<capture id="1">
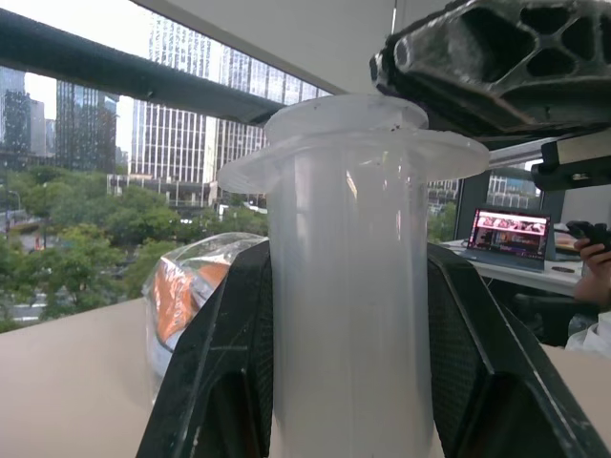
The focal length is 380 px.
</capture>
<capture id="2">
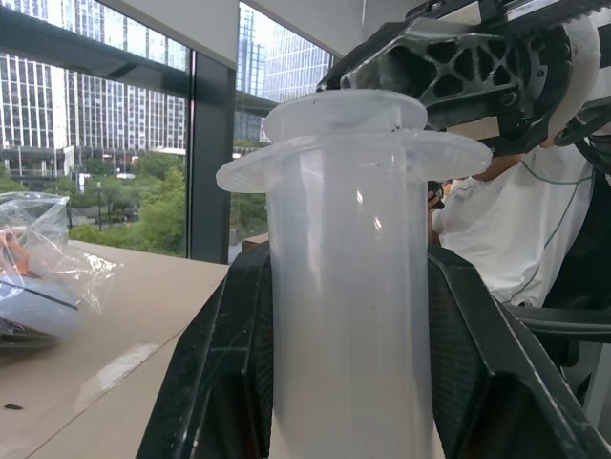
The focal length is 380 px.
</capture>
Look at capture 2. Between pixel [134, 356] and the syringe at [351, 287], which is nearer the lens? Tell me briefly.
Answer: That would be the syringe at [351, 287].
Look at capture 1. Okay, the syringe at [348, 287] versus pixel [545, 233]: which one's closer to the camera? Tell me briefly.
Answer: The syringe at [348, 287] is nearer.
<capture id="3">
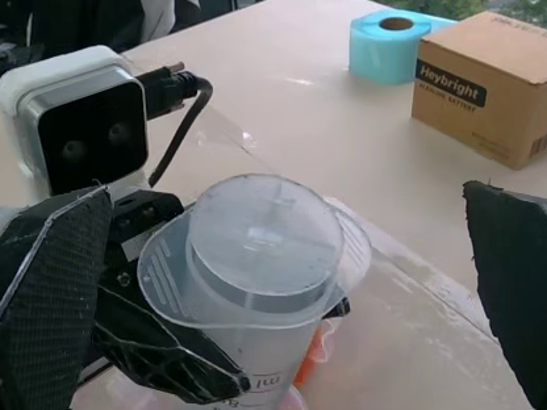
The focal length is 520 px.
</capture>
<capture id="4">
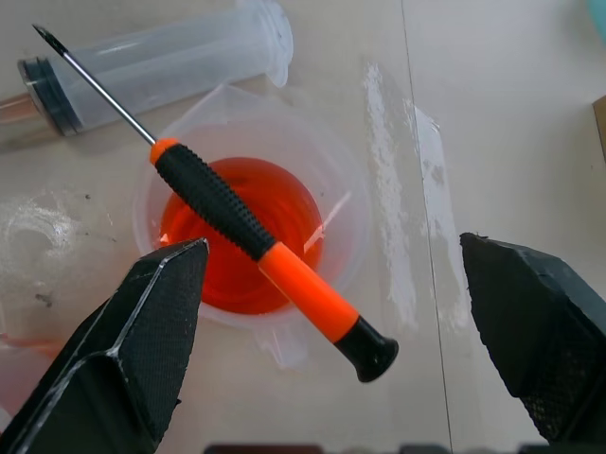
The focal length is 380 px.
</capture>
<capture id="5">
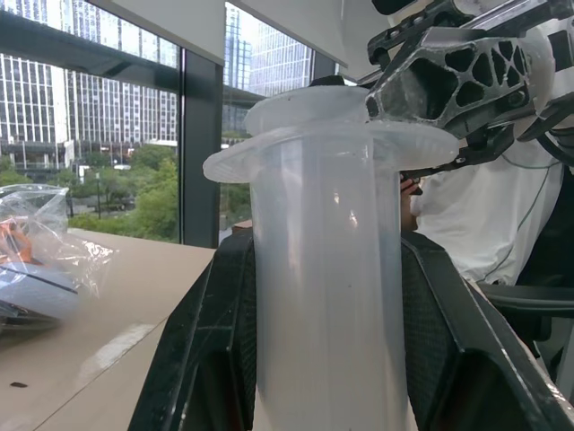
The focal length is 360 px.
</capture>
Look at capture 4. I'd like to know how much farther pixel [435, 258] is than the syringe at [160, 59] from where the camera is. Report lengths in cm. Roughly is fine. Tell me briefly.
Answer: It's 3 centimeters farther away.
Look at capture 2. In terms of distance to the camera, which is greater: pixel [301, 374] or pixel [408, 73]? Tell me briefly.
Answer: My answer is pixel [408, 73].
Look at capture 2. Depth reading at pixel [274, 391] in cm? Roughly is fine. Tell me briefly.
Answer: Close to 8 centimeters.
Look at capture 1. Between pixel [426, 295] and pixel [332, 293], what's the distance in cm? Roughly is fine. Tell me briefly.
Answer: ~2 centimeters
